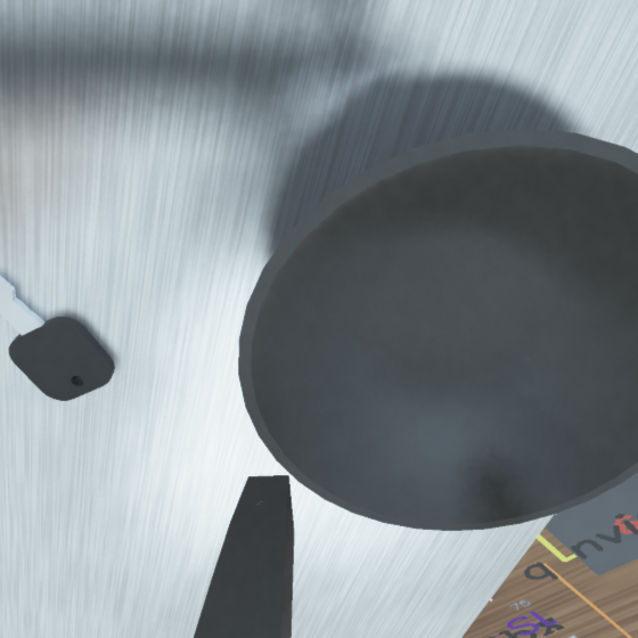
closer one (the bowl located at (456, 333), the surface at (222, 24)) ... surface at (222, 24)
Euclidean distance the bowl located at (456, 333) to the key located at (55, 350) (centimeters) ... 11.7
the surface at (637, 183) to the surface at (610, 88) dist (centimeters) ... 3.1
